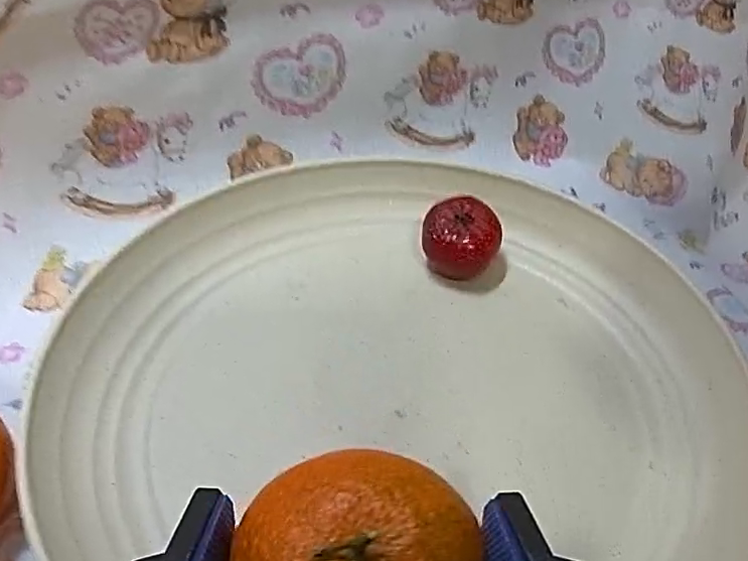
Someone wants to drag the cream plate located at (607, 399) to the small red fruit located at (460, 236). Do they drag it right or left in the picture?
left
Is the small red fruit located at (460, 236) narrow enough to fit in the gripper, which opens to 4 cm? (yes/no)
Yes
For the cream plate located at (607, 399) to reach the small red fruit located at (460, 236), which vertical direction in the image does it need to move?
up
